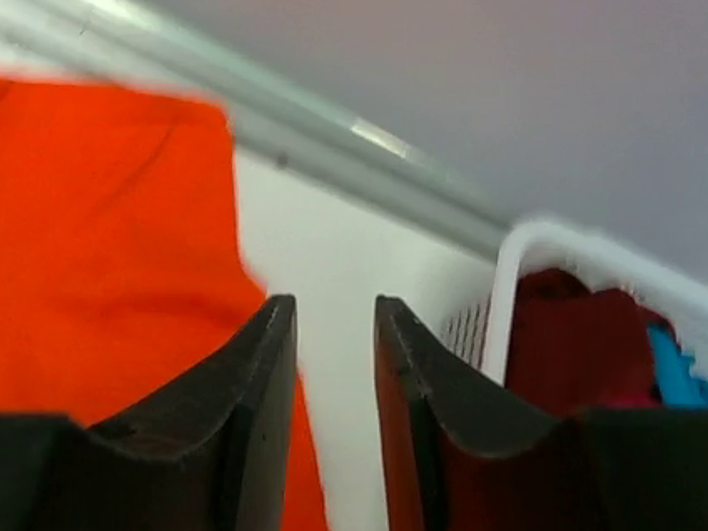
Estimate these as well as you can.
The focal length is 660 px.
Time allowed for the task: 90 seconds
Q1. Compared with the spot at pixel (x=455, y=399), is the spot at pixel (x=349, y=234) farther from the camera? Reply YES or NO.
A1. YES

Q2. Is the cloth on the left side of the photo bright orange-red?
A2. Yes, the cloth on the left is bright orange-red.

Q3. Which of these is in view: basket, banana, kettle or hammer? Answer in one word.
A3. Basket

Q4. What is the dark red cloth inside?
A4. The dark red cloth is inside the white basket.

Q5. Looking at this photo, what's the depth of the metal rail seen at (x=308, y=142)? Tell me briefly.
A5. 43.7 centimetres.

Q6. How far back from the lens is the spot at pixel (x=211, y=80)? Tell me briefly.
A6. That's 40.7 centimetres.

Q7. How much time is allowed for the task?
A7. The time allowed for the task is 90 seconds.

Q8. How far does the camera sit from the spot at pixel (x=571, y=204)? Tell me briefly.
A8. Roughly 47.7 centimetres.

